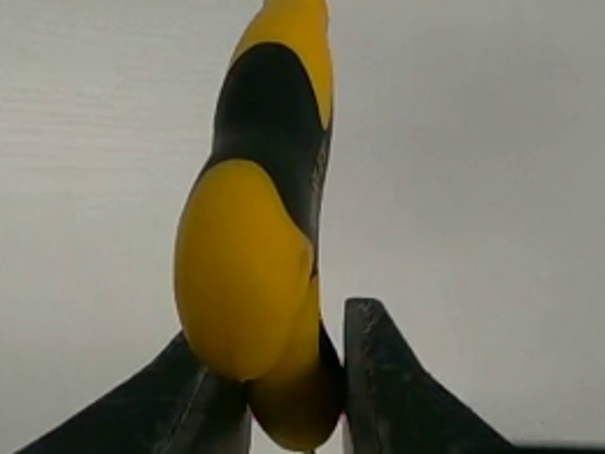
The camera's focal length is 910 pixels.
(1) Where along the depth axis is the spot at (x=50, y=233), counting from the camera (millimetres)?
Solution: 349 millimeters.
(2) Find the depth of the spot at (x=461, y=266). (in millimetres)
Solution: 505 millimeters.
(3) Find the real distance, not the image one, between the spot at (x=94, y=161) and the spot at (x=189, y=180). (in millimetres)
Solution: 45 millimeters.
